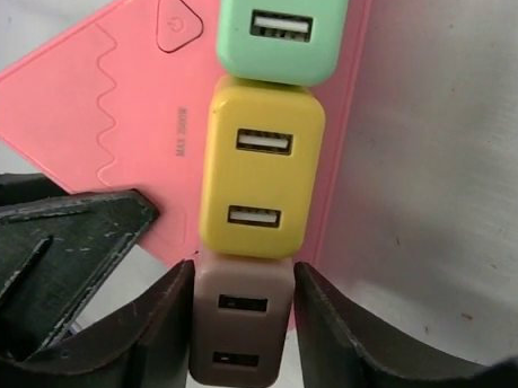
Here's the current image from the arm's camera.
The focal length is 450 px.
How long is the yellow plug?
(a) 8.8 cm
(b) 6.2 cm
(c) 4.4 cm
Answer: (c) 4.4 cm
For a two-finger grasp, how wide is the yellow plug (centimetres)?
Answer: 2.8 cm
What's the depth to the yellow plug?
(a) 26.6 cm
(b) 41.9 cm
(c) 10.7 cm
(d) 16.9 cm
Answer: (c) 10.7 cm
